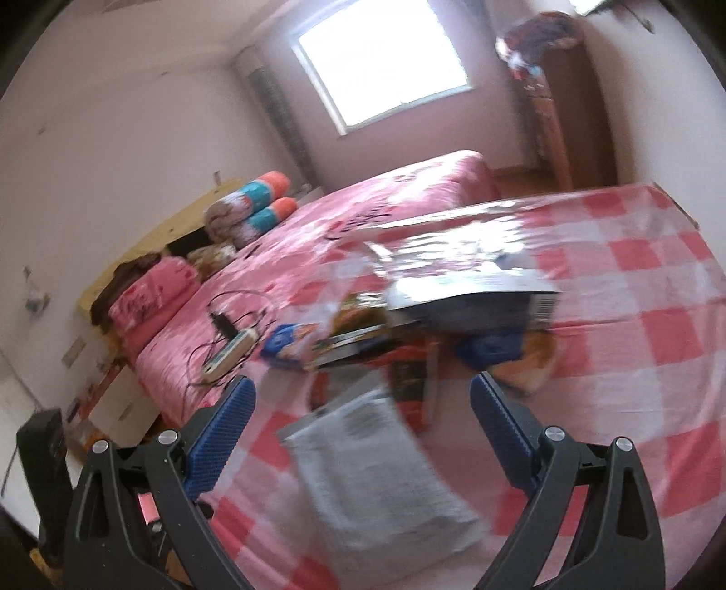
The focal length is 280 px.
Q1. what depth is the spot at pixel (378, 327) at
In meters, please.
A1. Close to 0.23 meters.

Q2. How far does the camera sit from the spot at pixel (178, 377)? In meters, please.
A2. The camera is 0.68 meters from the spot at pixel (178, 377).

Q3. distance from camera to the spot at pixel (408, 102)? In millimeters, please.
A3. Maybe 2102 millimeters.

